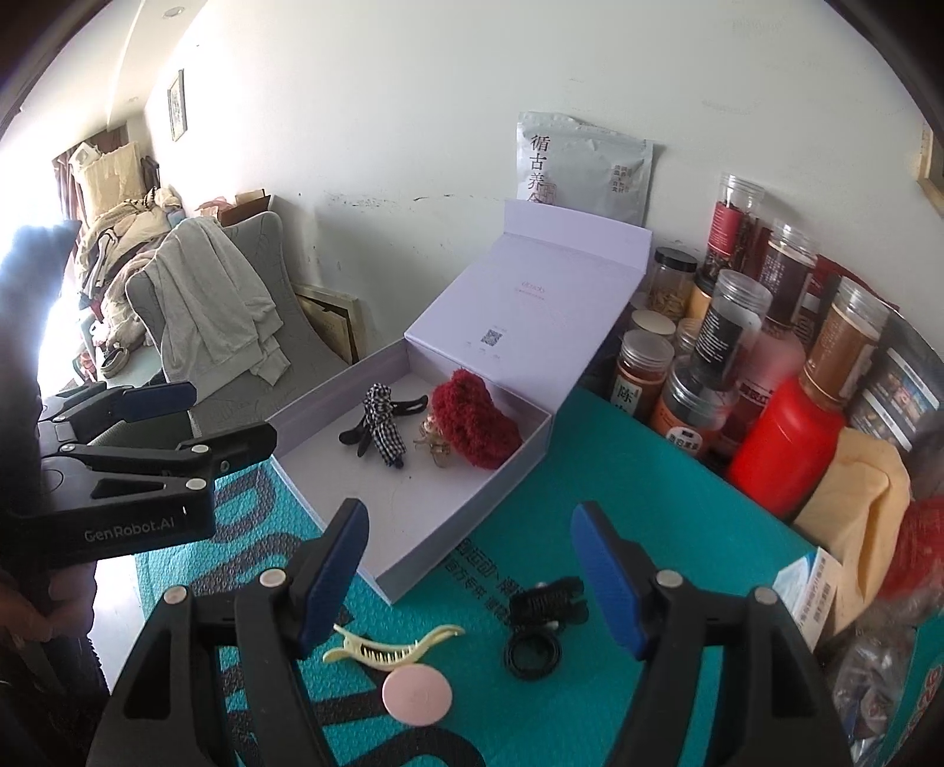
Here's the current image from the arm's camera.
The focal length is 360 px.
- In camera terms, the target is the red pompom at (479,432): what left/right, up/down and forward/back move should the pink round compact at (418,693) make to get there?
- 4.7 centimetres to the right / 18.3 centimetres up / 12.7 centimetres forward
- Answer up or down. In the frame, which way is the box at (525,318) from the pink round compact?
- up
- Is the red pompom too wide for a parallel gripper with a 9.7 centimetres stroke?
- no
- hey, quick one: if someone slid the pink round compact over to the box at (525,318), would it be getting closer to the camera or farther from it?
- farther
